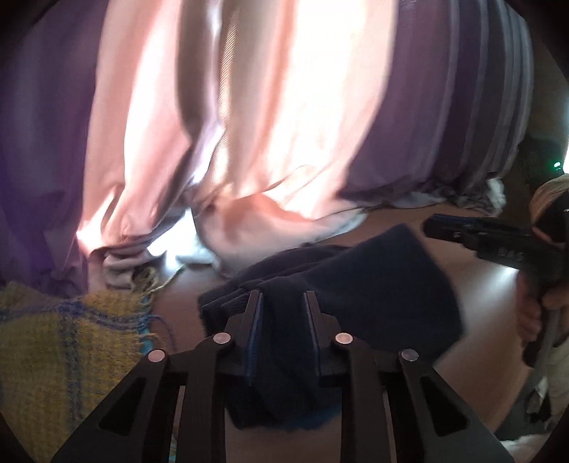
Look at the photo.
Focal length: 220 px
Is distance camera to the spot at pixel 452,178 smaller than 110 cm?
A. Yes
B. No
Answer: A
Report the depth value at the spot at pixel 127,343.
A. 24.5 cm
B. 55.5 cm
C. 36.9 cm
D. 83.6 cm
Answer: A
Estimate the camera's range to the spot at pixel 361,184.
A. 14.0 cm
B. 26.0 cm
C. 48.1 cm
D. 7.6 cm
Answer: C
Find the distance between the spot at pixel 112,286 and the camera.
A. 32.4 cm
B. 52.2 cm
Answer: A
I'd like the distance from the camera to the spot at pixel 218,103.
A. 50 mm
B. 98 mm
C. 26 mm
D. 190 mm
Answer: D
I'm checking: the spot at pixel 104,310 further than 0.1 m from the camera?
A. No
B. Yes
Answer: B
